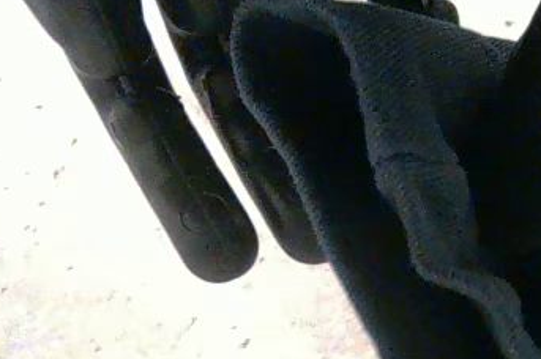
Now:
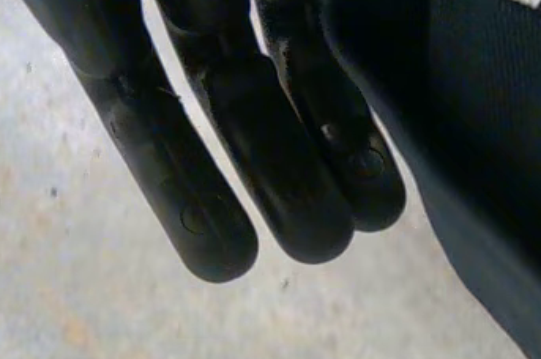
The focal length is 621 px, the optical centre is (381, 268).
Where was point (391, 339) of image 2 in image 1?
out of view
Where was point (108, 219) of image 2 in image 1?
[50, 275]
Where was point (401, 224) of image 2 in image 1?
hidden
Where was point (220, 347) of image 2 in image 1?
out of view
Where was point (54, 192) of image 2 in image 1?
out of view
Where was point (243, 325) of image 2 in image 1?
out of view
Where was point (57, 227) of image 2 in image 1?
out of view
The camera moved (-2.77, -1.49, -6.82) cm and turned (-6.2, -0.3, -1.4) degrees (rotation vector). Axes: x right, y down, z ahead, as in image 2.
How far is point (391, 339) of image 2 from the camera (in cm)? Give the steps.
Same point in image 1: out of view, so can't triangulate
Estimated depth ≈ 72.0 cm
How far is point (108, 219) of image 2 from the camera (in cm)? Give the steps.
Same point in image 1: (50, 275)
Lens distortion: small
With the camera's turn undone = (50, 275) rotated by (6.2, 0.3, 1.4) degrees = (53, 200)
Disparity in x = 53 - 108 = -55 px
Pixels from centre = 53 - 381 = -328 px
Depth = (focal length · move right - pixels from centre · move ahead) / disparity = (621 · (-2.77) - (-328) · (-6.82)) / (-55) = (-1720.17 - 2236.96) / (-55) = -3957.13 / (-55) = 71.9 cm
